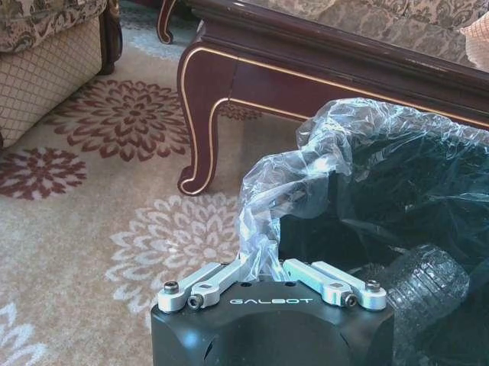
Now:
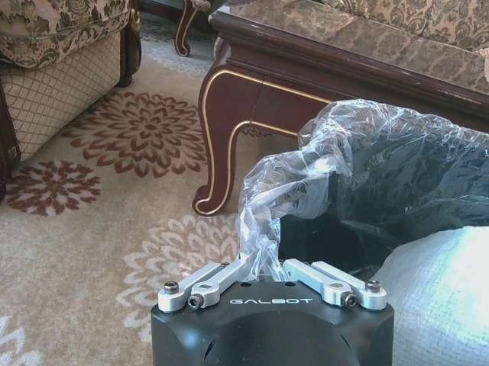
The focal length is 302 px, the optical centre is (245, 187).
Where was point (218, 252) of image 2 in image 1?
[204, 228]
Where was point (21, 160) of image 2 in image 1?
[3, 146]
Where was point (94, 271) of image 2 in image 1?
[82, 249]
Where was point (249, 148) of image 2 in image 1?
[234, 130]
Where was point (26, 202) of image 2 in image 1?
[12, 187]
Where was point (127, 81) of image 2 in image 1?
[110, 69]
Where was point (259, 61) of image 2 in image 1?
[233, 37]
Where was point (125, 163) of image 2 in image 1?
[110, 148]
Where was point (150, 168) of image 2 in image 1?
[135, 153]
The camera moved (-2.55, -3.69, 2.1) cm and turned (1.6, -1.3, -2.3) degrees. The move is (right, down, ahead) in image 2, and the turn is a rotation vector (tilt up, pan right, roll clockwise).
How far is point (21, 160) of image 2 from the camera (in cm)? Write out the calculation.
Match in image 1: (3, 146)
Lens distortion: small
Corrected for the turn = (3, 146) rotated by (-1.6, 1.3, 2.3) degrees = (17, 146)
Parallax in y = 146 - 160 = -14 px
Pixels from centre = 146 - 187 = -41 px
Depth = (focal length * move down - pixels from centre * move ahead) / parallax = (302 * (-3.69) - (-41) * 2.1) / (-14) = (-1114.38 - (-86.1)) / (-14) = -1028.28 / (-14) = 73.4 cm
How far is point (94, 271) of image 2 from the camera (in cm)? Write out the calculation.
Match in image 1: (82, 249)
Lens distortion: small
Corrected for the turn = (82, 249) rotated by (-1.6, 1.3, 2.3) degrees = (87, 251)
Parallax in y = 251 - 271 = -20 px
Pixels from centre = 251 - 187 = 64 px
Depth = (focal length * move down - pixels from centre * move ahead) / parallax = (302 * (-3.69) - 64 * 2.1) / (-20) = (-1114.38 - 134.4) / (-20) = -1248.78 / (-20) = 62.4 cm
